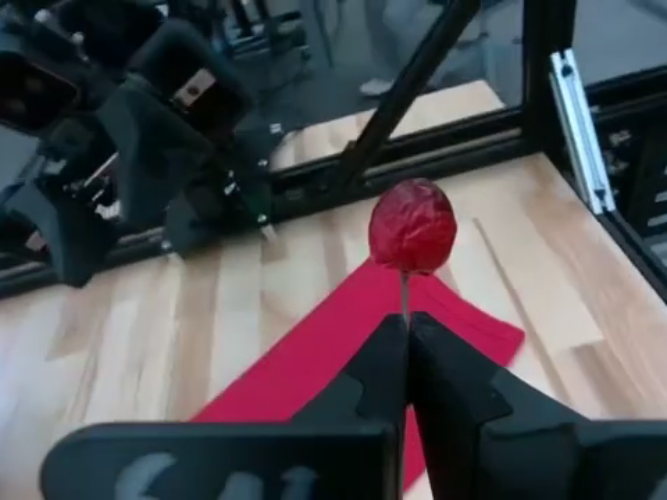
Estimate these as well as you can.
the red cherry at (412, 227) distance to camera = 10.3 cm
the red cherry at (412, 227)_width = 2.0 cm
